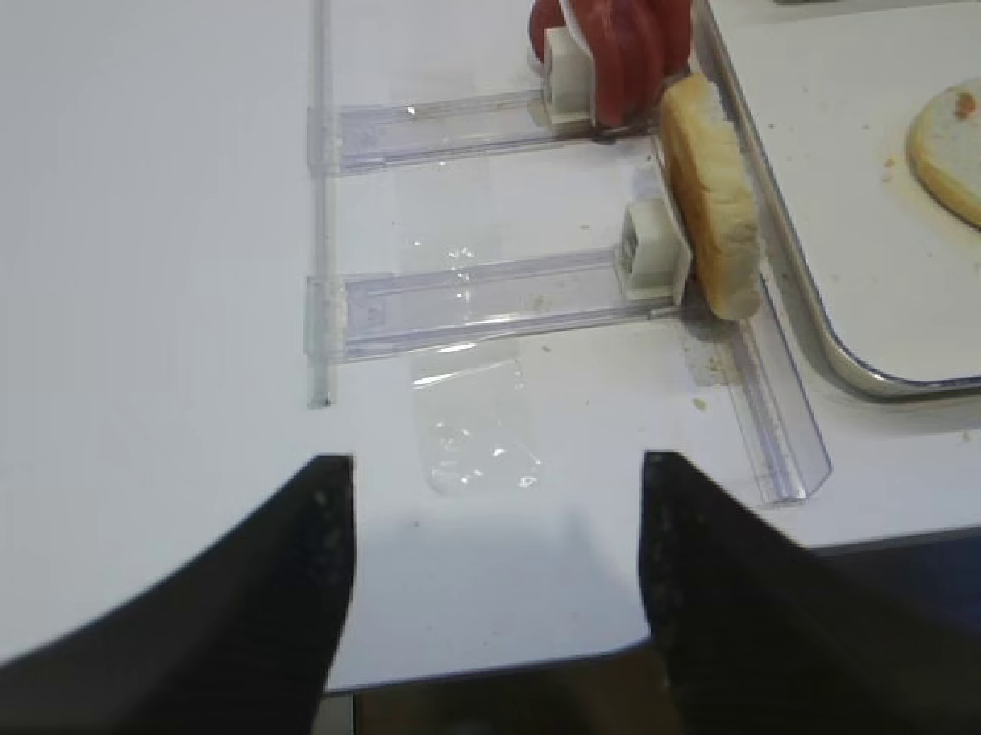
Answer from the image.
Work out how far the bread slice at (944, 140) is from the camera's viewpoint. 32.9 cm
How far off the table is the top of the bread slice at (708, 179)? 8.3 cm
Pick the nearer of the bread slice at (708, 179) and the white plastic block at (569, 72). the bread slice
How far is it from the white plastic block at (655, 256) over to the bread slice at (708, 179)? 4.9 cm
